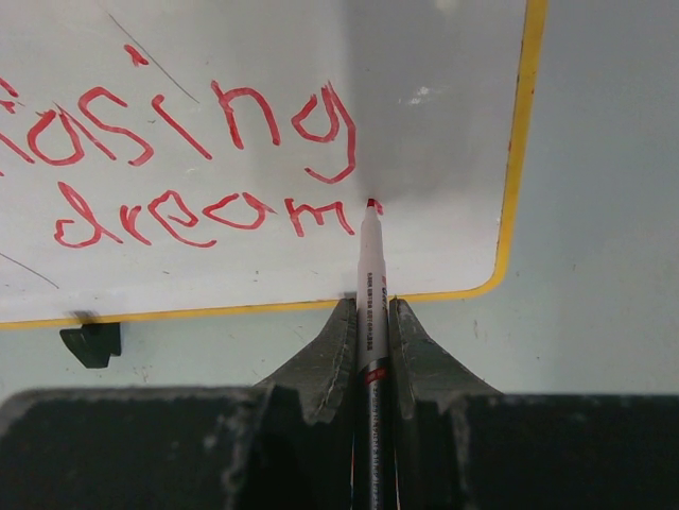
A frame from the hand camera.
which is deeper the surface at <486, 435> or the surface at <560, 80>
(1) the surface at <560, 80>
(2) the surface at <486, 435>
Answer: 1
Any idea how far the surface at <180, 483> is from the surface at <536, 281>?
(1) 47.2 cm
(2) 24.4 cm
Answer: 2
checking depth order, the surface at <260, 257> or the surface at <180, 483> nearer the camera?
(1) the surface at <260, 257>
(2) the surface at <180, 483>
Answer: 2
Is it the surface at <536, 281> or the surface at <314, 408> that's closer to the camera?
(1) the surface at <314, 408>
(2) the surface at <536, 281>
Answer: 1
how far is the surface at <486, 435> from the surface at <615, 235> in real life
(1) 7.2 cm
(2) 10.8 cm
(3) 24.7 cm
(4) 16.3 cm
Answer: 3
From the camera, how far is the surface at <615, 235>?
(1) 23.7 cm
(2) 14.6 cm
Answer: 1
